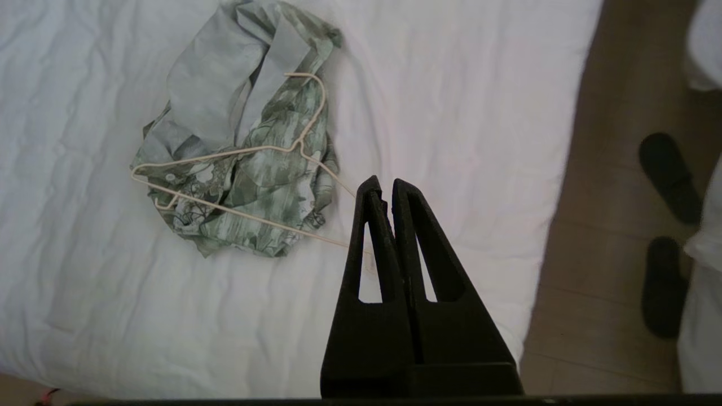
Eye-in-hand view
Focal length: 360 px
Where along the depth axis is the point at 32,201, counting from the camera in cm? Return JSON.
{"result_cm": 56.5}
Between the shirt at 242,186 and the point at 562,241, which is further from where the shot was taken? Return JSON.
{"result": "point at 562,241"}
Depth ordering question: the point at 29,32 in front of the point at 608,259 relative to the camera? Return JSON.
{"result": true}
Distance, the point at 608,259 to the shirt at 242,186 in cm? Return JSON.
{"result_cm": 108.5}
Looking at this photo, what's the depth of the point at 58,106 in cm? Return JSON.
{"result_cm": 57.1}
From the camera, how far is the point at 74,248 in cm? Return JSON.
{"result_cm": 55.3}
